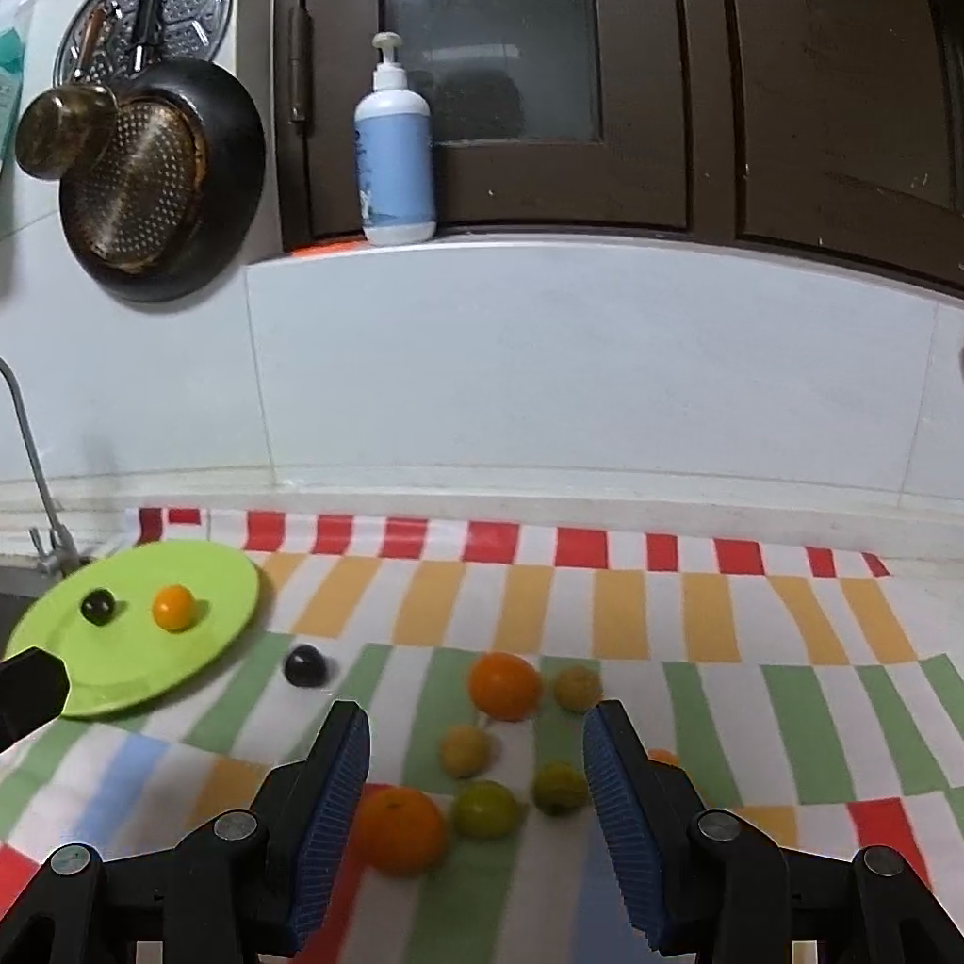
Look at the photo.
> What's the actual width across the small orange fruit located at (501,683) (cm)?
4.1 cm
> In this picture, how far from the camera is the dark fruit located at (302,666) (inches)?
13.4 in
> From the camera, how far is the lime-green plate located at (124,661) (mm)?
361 mm
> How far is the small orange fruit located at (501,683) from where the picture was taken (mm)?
306 mm
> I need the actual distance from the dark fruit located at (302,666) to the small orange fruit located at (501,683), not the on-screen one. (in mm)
124 mm
